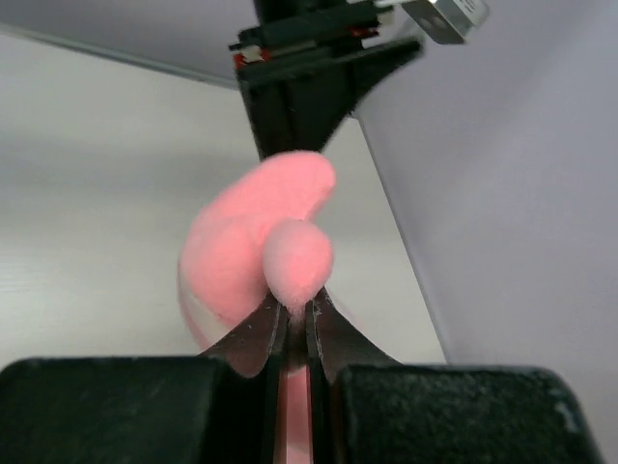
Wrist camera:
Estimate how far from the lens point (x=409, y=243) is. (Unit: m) 0.697 m.
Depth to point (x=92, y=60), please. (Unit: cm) 50.2 cm.
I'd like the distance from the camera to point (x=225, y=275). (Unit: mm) 134 mm.
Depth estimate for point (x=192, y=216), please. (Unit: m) 0.479 m.
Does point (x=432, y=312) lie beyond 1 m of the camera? Nope.
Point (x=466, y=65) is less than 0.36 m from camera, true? Nope.
